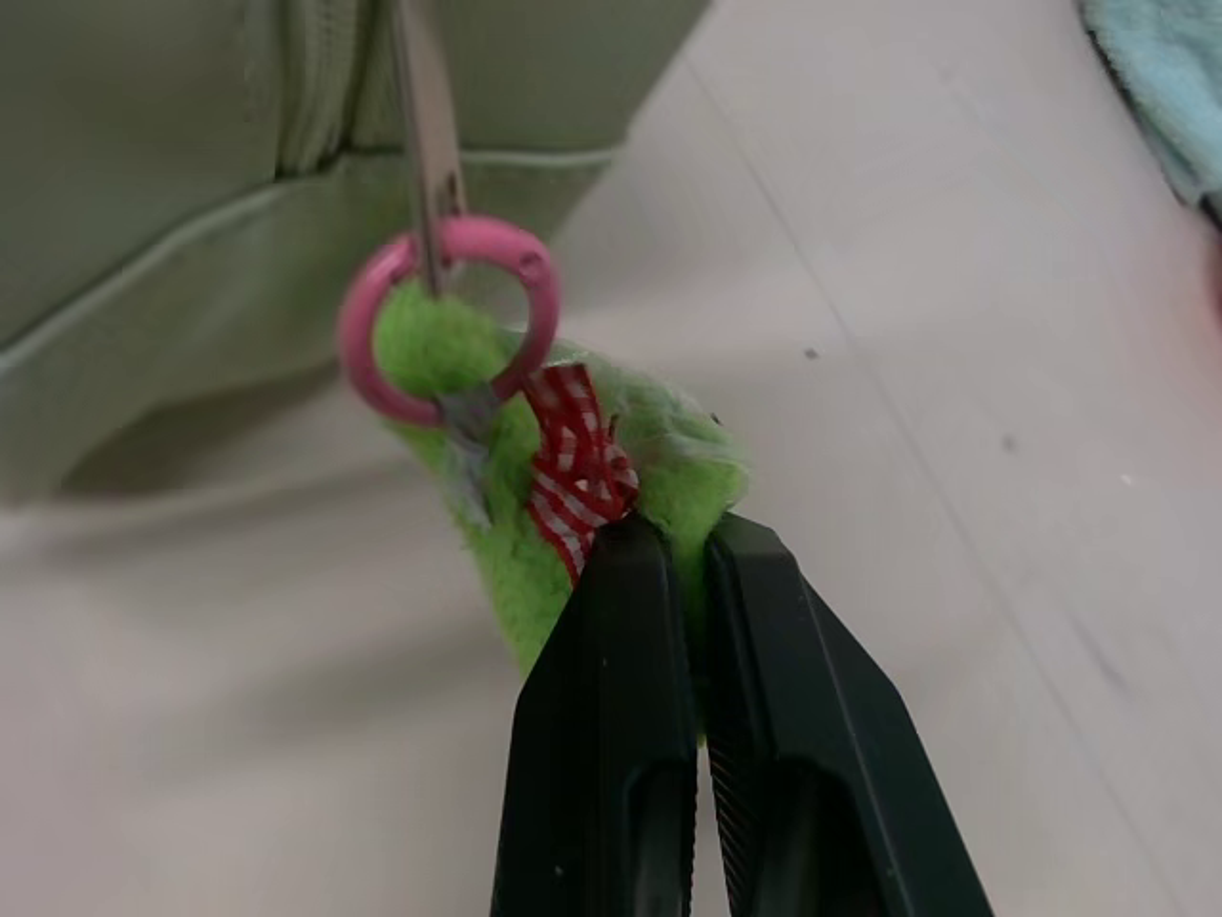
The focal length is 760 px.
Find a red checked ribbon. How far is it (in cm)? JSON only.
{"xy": [587, 486], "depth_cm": 9.1}
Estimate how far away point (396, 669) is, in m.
0.140
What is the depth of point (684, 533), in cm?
8.5
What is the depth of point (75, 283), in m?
0.090
